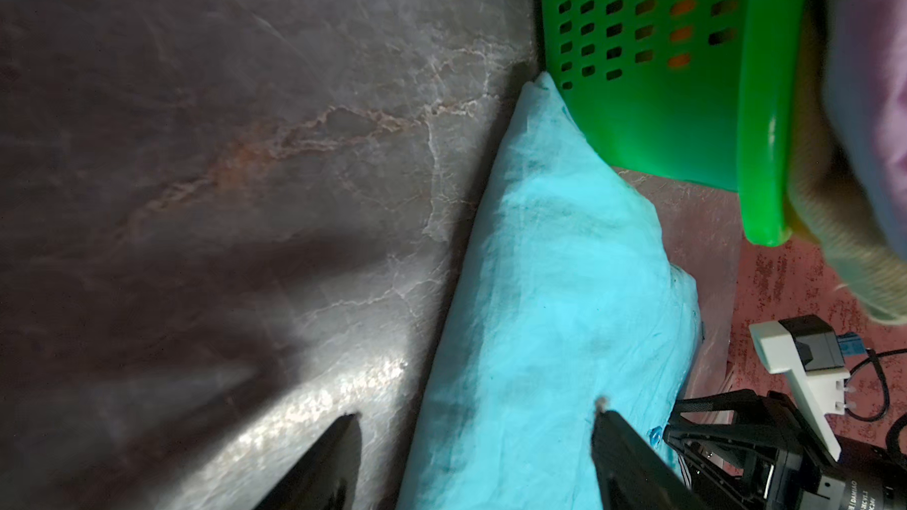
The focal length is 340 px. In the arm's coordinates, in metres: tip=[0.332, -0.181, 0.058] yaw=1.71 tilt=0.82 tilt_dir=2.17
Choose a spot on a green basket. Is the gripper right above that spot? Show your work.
Green basket: at (674, 16)
Going straight down, the gripper lands at: (393, 366)
Error right in the picture ≈ 0.069 m
Error up in the picture ≈ 0.115 m
Picture right, in the arm's axes = (cos(yaw), sin(yaw)) = (cos(1.71), sin(1.71)) = (-0.139, 0.990)
Picture up, in the arm's axes = (-sin(yaw), cos(yaw)) = (-0.990, -0.139)
Move = error right × picture right + error up × picture up = 0.069 × (-0.139, 0.990) + 0.115 × (-0.990, -0.139) = (-0.123, 0.052) m
Target = tip + move = (0.332, -0.181) + (-0.123, 0.052) = (0.209, -0.129) m
Distance to move = √((-0.123)² + 0.052²) = 0.134 m
Lined up (within 0.02 m)? 0.134 ≥ 0.02, so no
